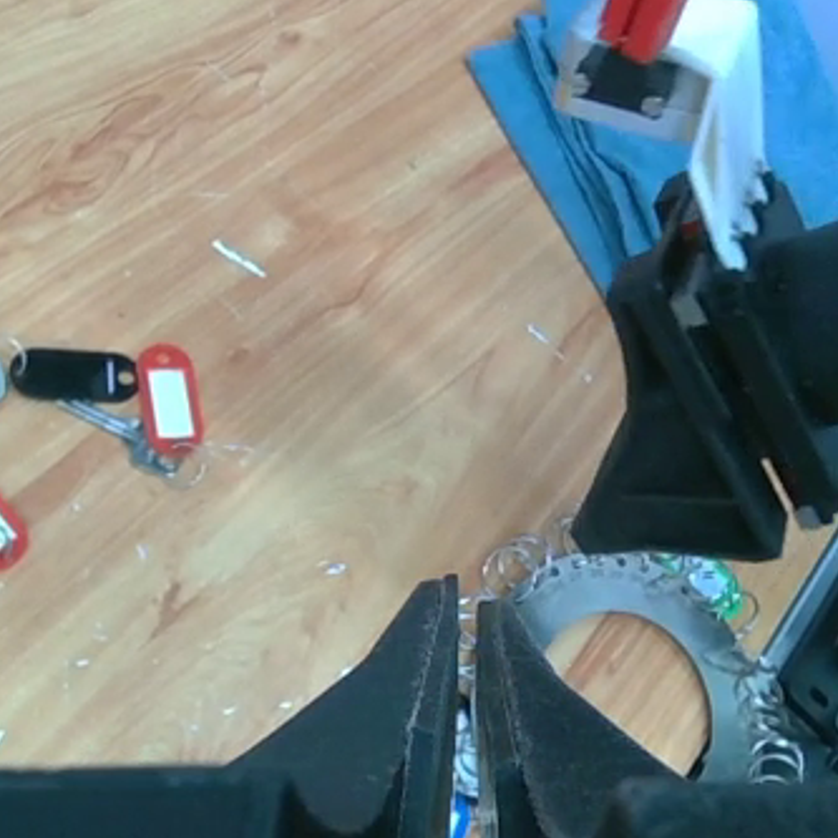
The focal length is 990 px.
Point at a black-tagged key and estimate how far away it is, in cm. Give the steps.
Position in the image: (89, 376)
Edge pixels: (10, 372), (136, 377)
Apparent size = sqrt((136 - 10)**2 + (377 - 372)**2) = 126 px
Physical size ~ 4.6 cm
Distance = focal length * physical size / apparent size = 990 * 4.6 / 126 = 36.1 cm
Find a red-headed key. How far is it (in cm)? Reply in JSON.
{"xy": [167, 388], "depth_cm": 39.3}
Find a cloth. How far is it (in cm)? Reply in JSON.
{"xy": [597, 174], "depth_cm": 50.9}
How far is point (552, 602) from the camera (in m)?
0.42
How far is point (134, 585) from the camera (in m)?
0.37
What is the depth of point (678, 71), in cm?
23.9
